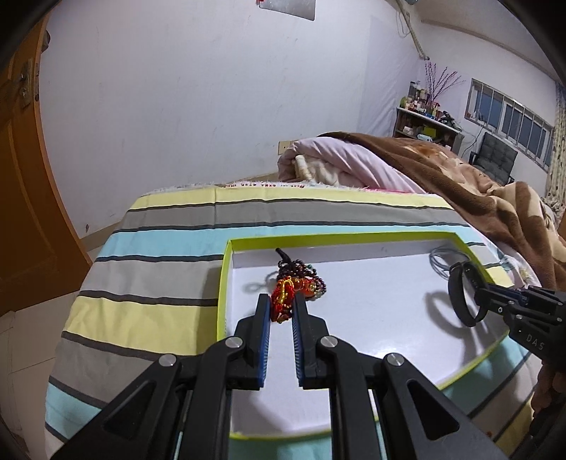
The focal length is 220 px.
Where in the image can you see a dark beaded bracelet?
(301, 271)

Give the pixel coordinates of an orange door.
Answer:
(21,198)

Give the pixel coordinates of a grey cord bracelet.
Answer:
(444, 260)

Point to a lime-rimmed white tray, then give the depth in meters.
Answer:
(222, 283), 0.144 meters

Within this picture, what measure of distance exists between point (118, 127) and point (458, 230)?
1250 millimetres

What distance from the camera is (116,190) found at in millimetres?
868

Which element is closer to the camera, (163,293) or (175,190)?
(163,293)

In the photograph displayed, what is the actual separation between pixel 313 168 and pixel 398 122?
2.03 metres

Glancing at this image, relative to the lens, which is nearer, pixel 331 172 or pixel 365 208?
pixel 365 208

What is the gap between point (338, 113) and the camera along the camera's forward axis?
139.2cm

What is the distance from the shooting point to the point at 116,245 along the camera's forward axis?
20.8 cm

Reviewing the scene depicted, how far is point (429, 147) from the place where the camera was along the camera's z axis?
2.727ft

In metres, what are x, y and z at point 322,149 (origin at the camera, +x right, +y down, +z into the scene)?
(0.121, -0.262, 0.563)

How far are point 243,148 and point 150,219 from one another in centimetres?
105.9

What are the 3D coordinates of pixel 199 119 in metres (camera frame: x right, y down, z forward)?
(-0.404, -0.630, 0.927)

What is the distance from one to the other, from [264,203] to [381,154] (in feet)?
1.46

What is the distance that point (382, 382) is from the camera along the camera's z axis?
0.183ft

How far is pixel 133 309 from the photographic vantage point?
151 millimetres

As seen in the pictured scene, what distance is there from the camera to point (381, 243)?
0.686 feet

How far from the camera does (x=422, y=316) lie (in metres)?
0.16

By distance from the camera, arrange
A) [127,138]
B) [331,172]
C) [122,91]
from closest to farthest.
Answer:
1. [331,172]
2. [122,91]
3. [127,138]
